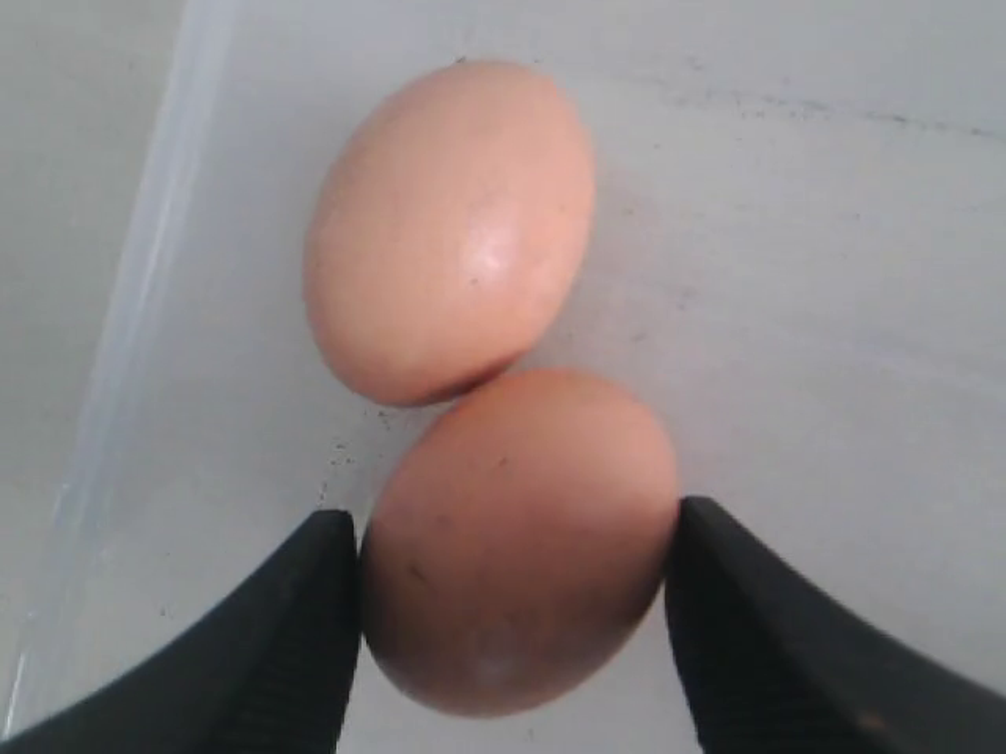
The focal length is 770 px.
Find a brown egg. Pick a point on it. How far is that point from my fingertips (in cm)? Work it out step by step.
Where the fingertips would meet: pixel (511, 564), depth ≈ 12.0 cm
Brown egg: pixel (519, 538), depth ≈ 9.6 cm
Forward = object depth - fingertip depth = 9.6 - 12.0 = -2.4 cm
Right of the fingertips ≈ 0.1 cm
Down from the fingertips ≈ -1.0 cm
Straight-line distance = sqrt(forward^2 + right^2 + down^2) = sqrt((-2.4)^2 + 0.1^2 + (-1.0)^2) = 2.6 cm
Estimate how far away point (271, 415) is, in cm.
17.0
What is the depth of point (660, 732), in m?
0.138
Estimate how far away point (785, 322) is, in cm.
13.3
